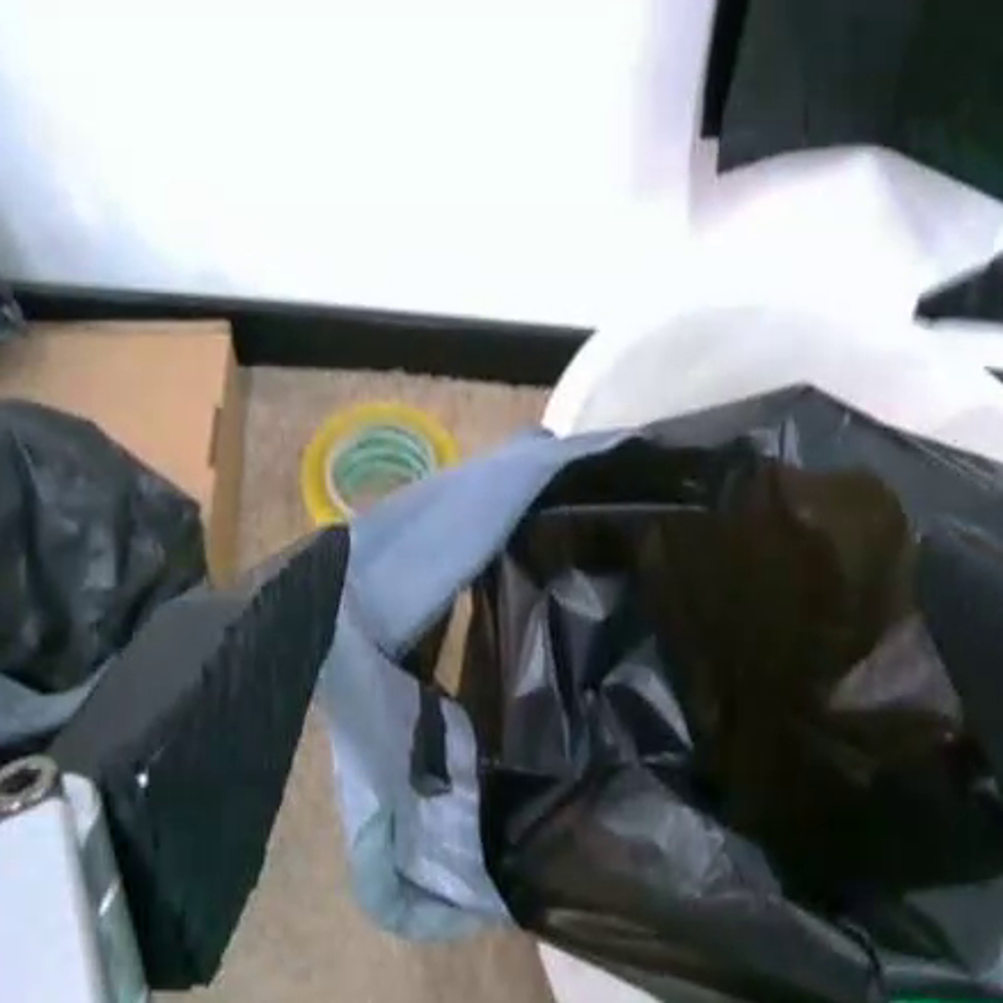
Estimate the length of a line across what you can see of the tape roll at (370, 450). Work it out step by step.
Actual size ≈ 11.3 cm
Edge pixels: (302, 488), (431, 418)
Apparent size = √((431 − 302)² + (488 − 418)²) = 147 px
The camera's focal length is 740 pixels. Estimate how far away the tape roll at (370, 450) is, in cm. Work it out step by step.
Distance from the camera = focal length × actual size ÷ apparent size = 740 × 11.3 ÷ 147 = 56.9 cm
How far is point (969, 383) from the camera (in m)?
0.364
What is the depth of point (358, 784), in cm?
23.7
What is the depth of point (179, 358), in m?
0.581
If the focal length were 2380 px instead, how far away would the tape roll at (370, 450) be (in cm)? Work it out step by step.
Distance from the camera = focal length × actual size ÷ apparent size = 2380 × 11.3 ÷ 147 = 183.0 cm
